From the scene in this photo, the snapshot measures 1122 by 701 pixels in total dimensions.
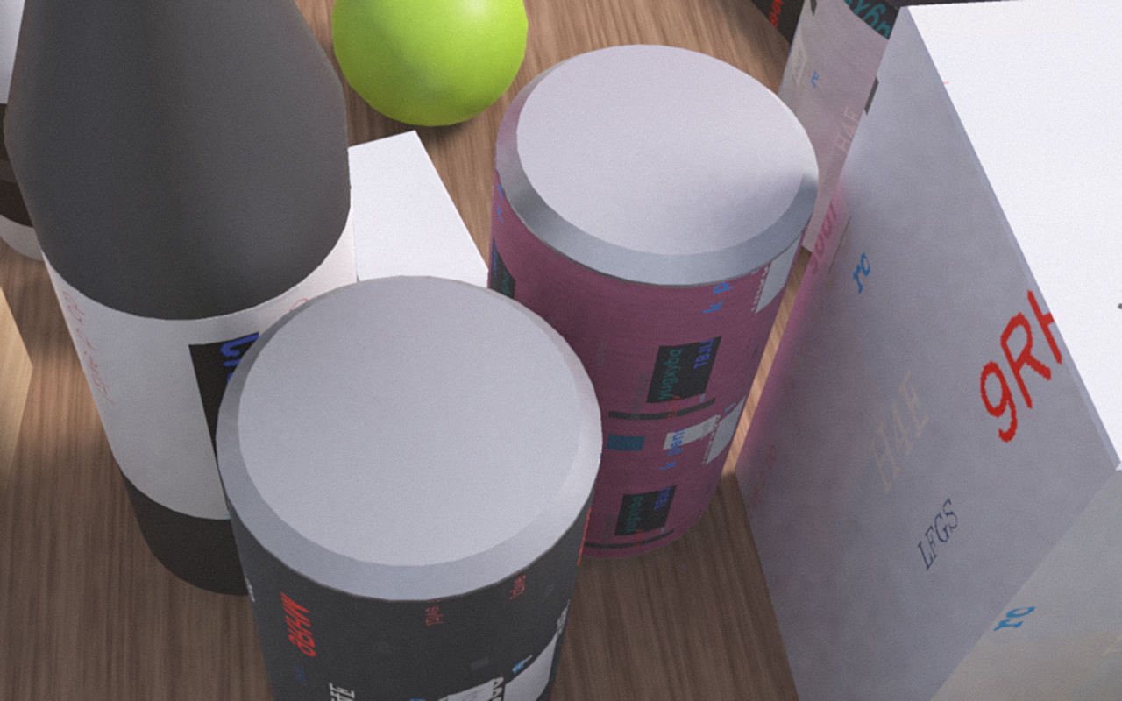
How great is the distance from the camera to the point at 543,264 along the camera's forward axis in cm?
26.7

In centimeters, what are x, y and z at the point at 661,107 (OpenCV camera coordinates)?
(2.1, -5.0, 28.0)

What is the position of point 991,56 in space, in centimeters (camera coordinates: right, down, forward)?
(7.5, -5.1, 23.6)

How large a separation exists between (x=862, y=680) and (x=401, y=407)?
0.125 metres

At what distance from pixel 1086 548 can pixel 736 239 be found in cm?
8.6

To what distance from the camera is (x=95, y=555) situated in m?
0.344

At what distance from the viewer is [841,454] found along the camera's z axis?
0.959ft

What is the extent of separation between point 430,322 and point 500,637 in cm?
5.7

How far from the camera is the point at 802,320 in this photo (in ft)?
1.013

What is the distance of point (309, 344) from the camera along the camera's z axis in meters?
0.239

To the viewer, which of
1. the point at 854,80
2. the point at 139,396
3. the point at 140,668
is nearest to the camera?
the point at 139,396

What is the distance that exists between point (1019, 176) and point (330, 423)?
0.394ft

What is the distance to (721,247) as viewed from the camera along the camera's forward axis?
260 millimetres

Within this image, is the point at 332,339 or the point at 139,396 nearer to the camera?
the point at 332,339

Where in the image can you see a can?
(409, 492)

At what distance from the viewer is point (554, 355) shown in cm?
24.2

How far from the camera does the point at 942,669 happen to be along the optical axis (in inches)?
9.91

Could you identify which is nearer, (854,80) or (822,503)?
(822,503)
